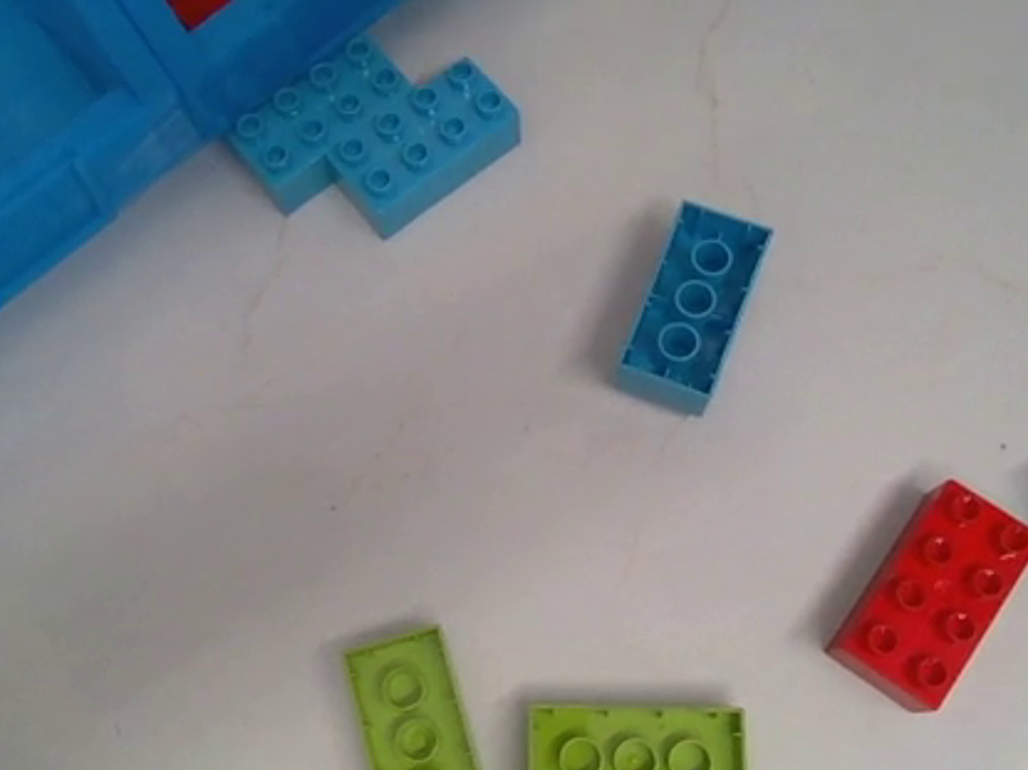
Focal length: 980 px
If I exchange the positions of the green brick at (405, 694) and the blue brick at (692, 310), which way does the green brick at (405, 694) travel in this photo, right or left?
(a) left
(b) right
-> b
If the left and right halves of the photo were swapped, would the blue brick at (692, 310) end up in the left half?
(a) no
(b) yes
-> b
